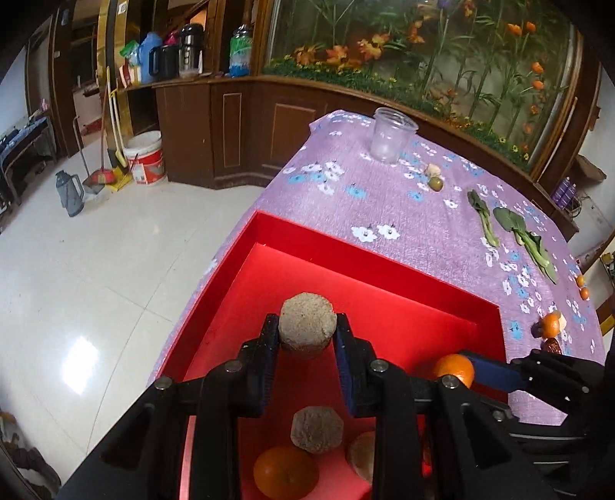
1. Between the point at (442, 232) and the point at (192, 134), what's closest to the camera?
The point at (442, 232)
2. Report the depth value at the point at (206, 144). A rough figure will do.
1178 mm
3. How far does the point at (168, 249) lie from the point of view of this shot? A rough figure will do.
1090 mm
